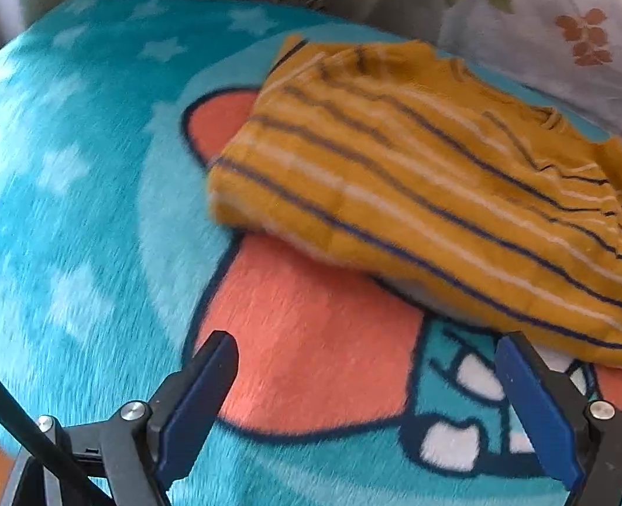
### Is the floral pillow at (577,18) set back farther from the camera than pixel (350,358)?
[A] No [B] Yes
[B] Yes

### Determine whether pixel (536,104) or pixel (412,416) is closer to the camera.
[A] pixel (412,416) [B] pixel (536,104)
[A] pixel (412,416)

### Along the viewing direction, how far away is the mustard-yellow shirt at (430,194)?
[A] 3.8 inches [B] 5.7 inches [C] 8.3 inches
[C] 8.3 inches

